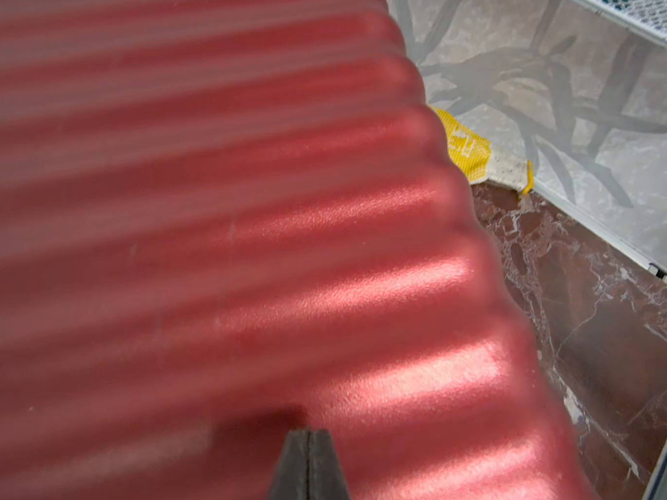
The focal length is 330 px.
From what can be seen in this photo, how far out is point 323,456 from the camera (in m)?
0.080

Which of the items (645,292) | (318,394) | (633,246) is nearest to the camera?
(318,394)

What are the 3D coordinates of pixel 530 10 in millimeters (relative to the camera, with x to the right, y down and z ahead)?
(227, -261, 410)

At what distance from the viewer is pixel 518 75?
0.458 metres

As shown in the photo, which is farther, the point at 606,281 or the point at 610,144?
the point at 610,144

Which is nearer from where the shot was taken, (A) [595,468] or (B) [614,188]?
(A) [595,468]

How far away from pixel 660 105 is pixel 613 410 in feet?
1.014

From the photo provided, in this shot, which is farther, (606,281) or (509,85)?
(509,85)

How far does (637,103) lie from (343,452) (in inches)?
19.37

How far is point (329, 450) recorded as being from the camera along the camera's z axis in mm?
82

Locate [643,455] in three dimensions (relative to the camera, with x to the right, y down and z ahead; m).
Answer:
(0.301, 0.189, 0.338)

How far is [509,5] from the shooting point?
1.379ft

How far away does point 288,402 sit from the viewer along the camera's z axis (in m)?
0.113

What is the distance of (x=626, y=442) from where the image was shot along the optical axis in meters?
0.341

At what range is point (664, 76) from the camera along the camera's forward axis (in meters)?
0.373

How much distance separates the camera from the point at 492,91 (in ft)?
1.615

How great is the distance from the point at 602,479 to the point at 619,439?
43 mm

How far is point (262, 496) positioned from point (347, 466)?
29mm

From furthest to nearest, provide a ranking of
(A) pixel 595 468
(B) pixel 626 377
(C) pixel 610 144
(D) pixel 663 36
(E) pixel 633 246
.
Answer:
(E) pixel 633 246, (C) pixel 610 144, (B) pixel 626 377, (A) pixel 595 468, (D) pixel 663 36

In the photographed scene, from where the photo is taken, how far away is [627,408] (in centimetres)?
35.5

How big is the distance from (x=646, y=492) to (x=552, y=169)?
0.370 metres

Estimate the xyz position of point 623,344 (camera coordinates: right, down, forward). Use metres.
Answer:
(0.317, 0.098, 0.383)

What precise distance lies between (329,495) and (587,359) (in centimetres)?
41.4
